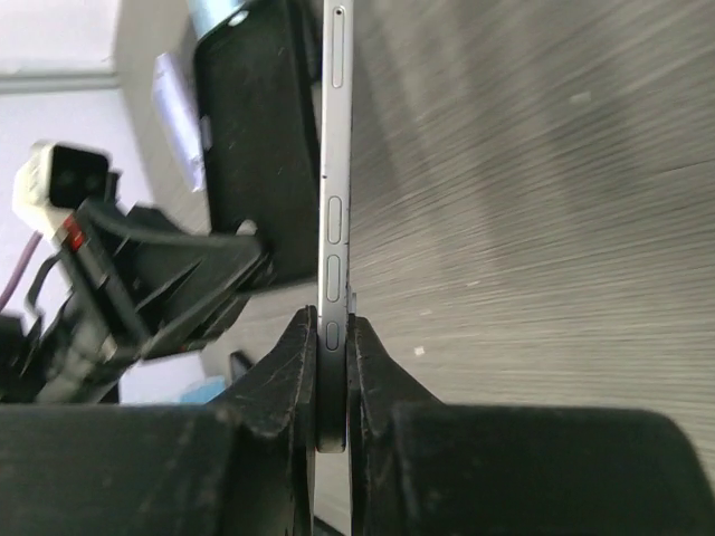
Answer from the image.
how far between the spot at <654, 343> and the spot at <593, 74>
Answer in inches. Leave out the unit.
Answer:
4.1
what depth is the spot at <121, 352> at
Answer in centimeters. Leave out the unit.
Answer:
24.7
